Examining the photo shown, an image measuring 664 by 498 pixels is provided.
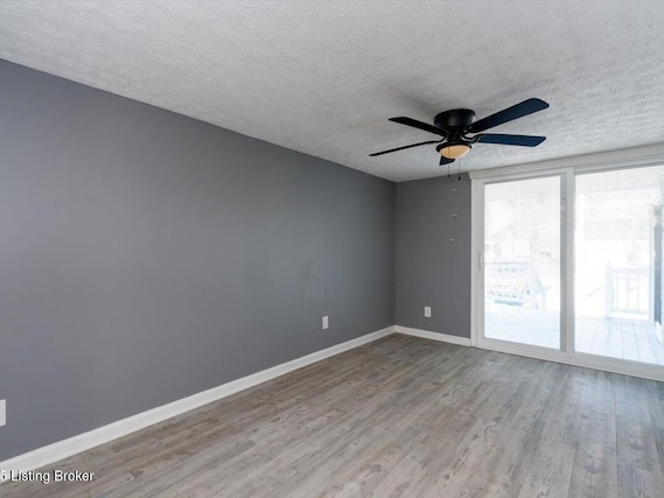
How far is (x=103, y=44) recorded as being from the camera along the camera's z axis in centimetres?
178

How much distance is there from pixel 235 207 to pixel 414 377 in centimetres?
245

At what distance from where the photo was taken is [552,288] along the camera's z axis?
155 inches

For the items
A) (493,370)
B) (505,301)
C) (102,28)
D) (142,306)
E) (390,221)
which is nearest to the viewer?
(102,28)

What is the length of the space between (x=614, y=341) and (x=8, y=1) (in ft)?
17.6

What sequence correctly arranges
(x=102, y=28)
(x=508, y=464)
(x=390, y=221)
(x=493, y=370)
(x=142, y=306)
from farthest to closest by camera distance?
(x=390, y=221)
(x=493, y=370)
(x=142, y=306)
(x=508, y=464)
(x=102, y=28)

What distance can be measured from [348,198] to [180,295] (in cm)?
245

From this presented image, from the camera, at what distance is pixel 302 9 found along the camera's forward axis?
1.49 meters

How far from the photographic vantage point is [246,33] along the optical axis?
1.66 metres

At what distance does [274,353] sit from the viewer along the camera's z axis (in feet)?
11.2

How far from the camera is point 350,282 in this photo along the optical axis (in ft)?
14.5

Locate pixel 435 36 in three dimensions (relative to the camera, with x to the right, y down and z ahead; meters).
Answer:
(0.52, -1.05, 1.66)

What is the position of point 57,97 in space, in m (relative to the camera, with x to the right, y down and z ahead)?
(-1.72, -0.95, 2.12)

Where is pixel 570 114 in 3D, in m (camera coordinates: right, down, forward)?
(1.85, -1.04, 2.59)

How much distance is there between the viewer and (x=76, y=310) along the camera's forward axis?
217cm

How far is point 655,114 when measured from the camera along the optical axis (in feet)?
8.49

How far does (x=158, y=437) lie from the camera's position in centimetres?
232

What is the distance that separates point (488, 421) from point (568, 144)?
8.99 feet

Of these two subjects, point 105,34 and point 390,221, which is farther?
point 390,221

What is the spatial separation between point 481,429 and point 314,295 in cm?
210

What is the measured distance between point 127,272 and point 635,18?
3.21 meters

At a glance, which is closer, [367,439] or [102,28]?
[102,28]

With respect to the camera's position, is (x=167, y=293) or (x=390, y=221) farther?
(x=390, y=221)
